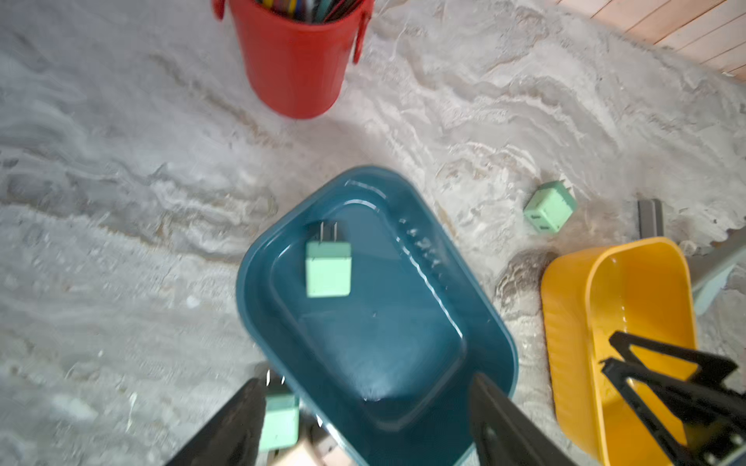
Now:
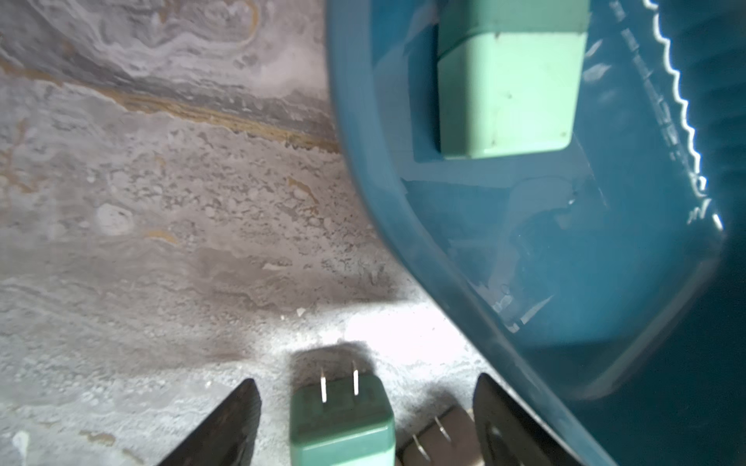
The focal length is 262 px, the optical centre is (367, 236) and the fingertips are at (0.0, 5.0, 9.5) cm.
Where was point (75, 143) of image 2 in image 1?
[185, 274]
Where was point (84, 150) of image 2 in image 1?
[188, 276]
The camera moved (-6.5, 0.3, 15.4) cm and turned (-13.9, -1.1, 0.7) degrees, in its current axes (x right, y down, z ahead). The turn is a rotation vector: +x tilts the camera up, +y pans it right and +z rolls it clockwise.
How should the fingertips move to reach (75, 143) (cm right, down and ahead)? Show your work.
In image 1: (185, 274)
Lens distortion: small
With the camera's turn undone = (185, 274) rotated by (13.9, 1.1, -0.7) degrees = (194, 212)
Shift in x = 194 - 75 = 119 px
Pixels from centre = 194 - 367 = -173 px
Depth = (focal length * move right - pixels from centre * move ahead) / shift = (262 * (-6.5) - (-173) * 15.4) / 119 = (-1703 - (-2664.2)) / 119 = 961.2 / 119 = 8.1 cm
Right of the camera ~ -9.0 cm
Down from the camera ~ -2.7 cm
Offset = (right, down, depth) - fingertips = (-9.0, -2.7, 8.1) - (0.0, 5.0, 9.5) = (-9.0, -7.7, -1.4) cm
Would closing now pinch that exact spot? no
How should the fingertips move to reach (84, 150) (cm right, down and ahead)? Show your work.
In image 1: (188, 276)
Lens distortion: small
With the camera's turn undone = (188, 276) rotated by (13.9, 1.1, -0.7) degrees = (197, 214)
Shift in x = 197 - 84 = 113 px
Pixels from centre = 197 - 367 = -170 px
Depth = (focal length * move right - pixels from centre * move ahead) / shift = (262 * (-6.5) - (-170) * 15.4) / 113 = (-1703 - (-2618)) / 113 = 915 / 113 = 8.1 cm
Right of the camera = (x - centre x) * depth / focal length = (84 - 367) * 8.1 / 262 = -8.7 cm
Down from the camera = (y - centre y) * depth / focal length = (150 - 236) * 8.1 / 262 = -2.7 cm
Offset = (right, down, depth) - fingertips = (-8.7, -2.7, 8.1) - (0.0, 5.0, 9.5) = (-8.7, -7.7, -1.4) cm
Would closing now pinch that exact spot? no
